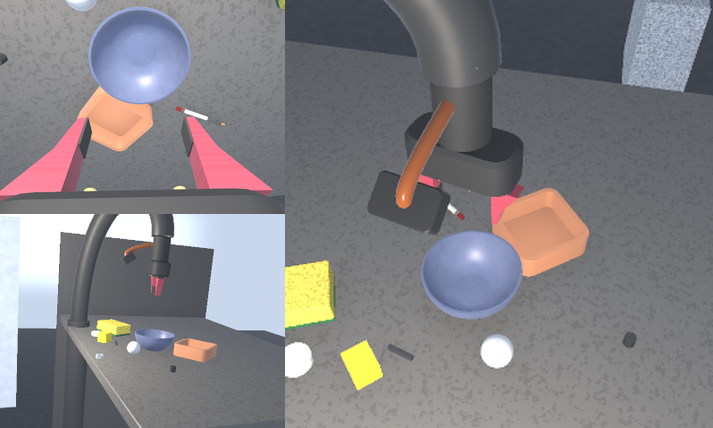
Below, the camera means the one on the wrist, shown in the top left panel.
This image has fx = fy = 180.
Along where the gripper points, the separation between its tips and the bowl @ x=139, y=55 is 17.6 centimeters.
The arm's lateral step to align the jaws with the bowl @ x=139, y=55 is 0.4 centimeters right.
